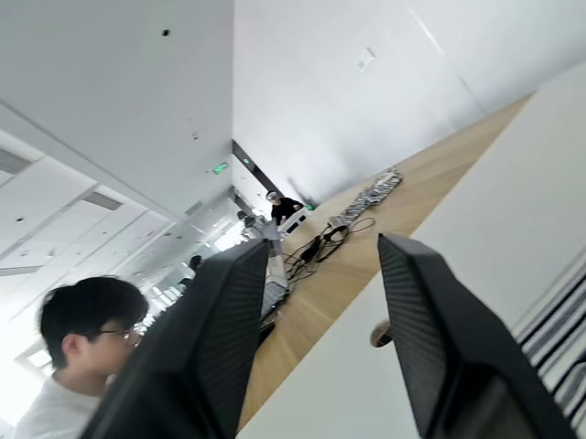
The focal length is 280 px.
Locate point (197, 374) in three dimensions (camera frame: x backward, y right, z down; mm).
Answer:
(-51, -20, 26)

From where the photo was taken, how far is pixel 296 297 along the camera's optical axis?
74.6cm

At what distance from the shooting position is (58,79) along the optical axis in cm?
135.0

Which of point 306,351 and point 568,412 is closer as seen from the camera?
point 568,412

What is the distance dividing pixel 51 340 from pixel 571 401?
903mm

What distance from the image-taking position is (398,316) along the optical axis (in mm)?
80

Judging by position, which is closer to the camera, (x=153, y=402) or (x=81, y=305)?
(x=153, y=402)

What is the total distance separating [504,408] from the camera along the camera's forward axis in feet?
0.151

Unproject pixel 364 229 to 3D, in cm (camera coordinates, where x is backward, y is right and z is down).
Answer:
(-79.8, 17.5, -1.3)

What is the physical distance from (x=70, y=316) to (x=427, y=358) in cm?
82.6

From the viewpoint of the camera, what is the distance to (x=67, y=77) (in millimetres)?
1376

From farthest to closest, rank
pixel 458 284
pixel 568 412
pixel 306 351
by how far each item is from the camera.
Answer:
pixel 306 351 → pixel 568 412 → pixel 458 284

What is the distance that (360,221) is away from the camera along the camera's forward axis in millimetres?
886

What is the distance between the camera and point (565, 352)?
196 millimetres

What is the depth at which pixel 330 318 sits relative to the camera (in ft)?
1.738

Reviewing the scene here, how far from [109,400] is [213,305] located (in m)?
0.023

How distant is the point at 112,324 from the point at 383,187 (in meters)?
0.877

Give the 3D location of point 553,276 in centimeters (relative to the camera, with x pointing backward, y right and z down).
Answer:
(-25.3, 22.8, 4.0)

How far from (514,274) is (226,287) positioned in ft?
1.069

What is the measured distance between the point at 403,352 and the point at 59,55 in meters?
1.878

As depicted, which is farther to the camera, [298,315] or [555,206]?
[298,315]

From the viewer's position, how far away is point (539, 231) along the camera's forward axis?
0.308 metres

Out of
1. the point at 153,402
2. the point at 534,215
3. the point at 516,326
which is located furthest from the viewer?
the point at 534,215
